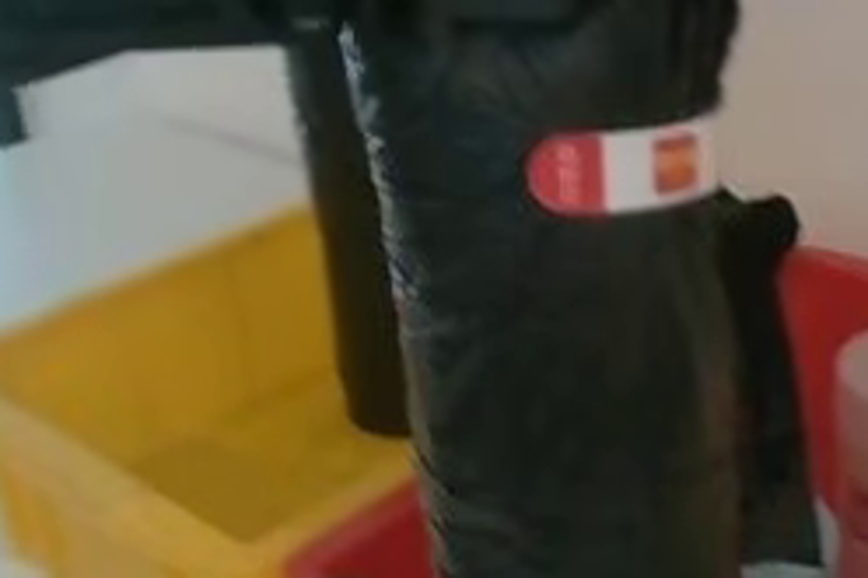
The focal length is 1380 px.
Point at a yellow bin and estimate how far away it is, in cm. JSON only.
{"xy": [162, 439], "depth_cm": 51.1}
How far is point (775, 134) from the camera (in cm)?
57.5
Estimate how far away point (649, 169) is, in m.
0.183
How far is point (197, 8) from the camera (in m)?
0.175
